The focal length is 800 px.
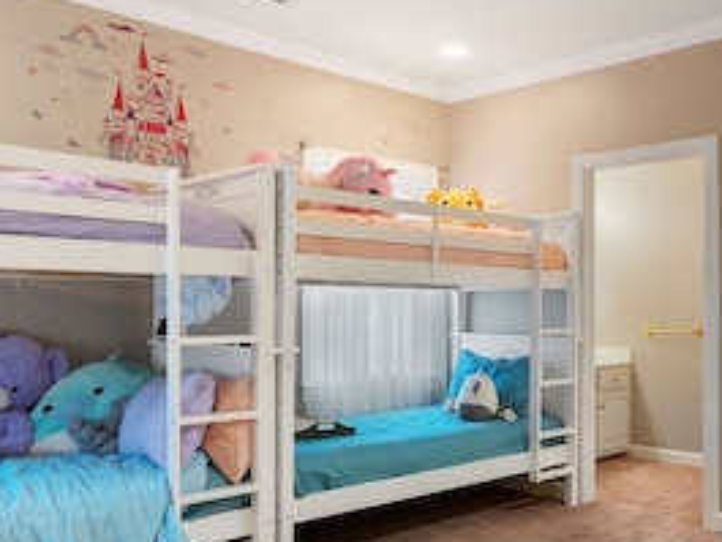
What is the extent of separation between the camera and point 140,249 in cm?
303

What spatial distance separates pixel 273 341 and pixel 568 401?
1.96 m

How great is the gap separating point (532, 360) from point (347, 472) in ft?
4.22

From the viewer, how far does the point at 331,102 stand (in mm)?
4901

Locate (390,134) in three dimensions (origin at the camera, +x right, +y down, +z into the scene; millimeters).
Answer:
(225, -848, 5162)

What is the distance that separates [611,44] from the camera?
14.2 ft

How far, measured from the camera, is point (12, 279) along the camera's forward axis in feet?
12.8

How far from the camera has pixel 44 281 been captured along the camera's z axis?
13.0 feet

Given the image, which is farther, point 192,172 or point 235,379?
point 192,172

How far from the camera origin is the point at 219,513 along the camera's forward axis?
3170 millimetres

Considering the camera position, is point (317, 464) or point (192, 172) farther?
point (192, 172)

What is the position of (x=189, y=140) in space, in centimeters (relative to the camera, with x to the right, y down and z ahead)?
(-81, -65, 437)

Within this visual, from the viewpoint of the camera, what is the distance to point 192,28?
172 inches

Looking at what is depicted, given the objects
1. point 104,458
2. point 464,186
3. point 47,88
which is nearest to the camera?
point 104,458

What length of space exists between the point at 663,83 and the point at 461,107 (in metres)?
1.55

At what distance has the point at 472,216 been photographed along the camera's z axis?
4.03 meters

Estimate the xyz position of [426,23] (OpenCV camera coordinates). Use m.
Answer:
(0.36, -1.26, 4.20)

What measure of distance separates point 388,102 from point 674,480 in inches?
120

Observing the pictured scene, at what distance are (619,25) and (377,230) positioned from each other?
171cm

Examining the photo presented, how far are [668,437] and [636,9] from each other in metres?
3.23

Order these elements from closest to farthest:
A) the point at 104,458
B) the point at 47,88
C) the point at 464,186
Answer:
1. the point at 104,458
2. the point at 47,88
3. the point at 464,186

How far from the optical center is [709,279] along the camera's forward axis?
382 cm

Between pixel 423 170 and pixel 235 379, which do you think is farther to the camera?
pixel 423 170
